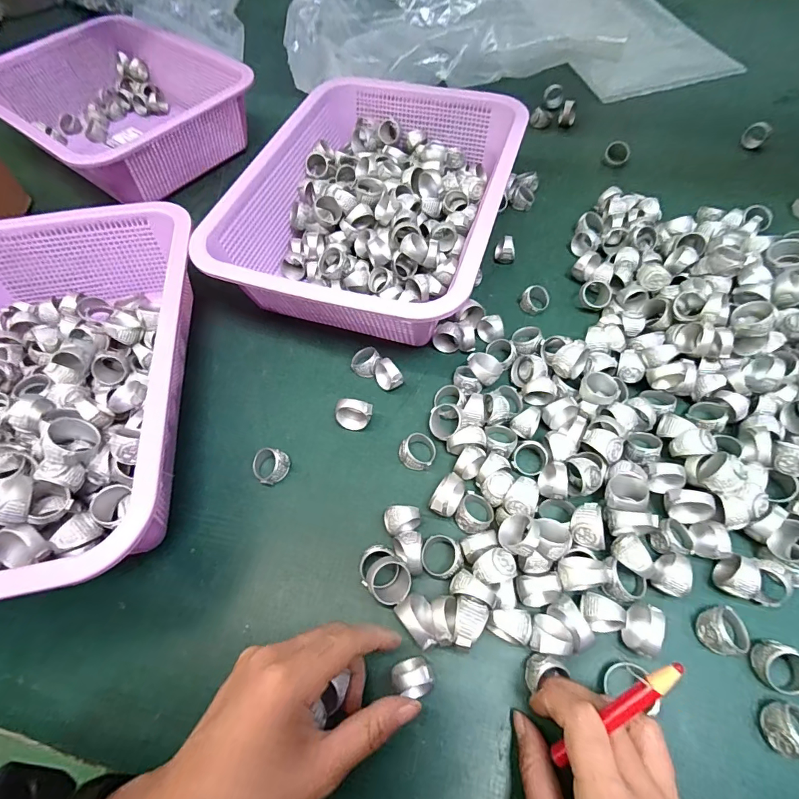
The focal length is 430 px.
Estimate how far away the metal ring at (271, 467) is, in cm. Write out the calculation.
Opposite edges: (251, 467), (291, 467)
Actual size: about 2.9 cm
Apparent size = 291 - 251 = 40 px
Distance = focal length * actual size / apparent size = 430 * 2.9 / 40 = 31.2 cm
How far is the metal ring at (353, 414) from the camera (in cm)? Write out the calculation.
Opposite edges: (334, 413), (372, 413)
Actual size: about 2.9 cm
Apparent size = 372 - 334 = 38 px
Distance = focal length * actual size / apparent size = 430 * 2.9 / 38 = 32.8 cm
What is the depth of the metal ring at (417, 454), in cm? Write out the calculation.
Opposite edges: (398, 452), (436, 452)
Actual size: about 2.8 cm
Apparent size = 436 - 398 = 38 px
Distance = focal length * actual size / apparent size = 430 * 2.8 / 38 = 31.7 cm
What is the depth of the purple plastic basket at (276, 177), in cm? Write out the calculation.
Opposite edges: (204, 217), (466, 303)
Actual size: about 26.5 cm
Apparent size = sqrt((466 - 204)^2 + (303 - 217)^2) = 276 px
Distance = focal length * actual size / apparent size = 430 * 26.5 / 276 = 41.3 cm
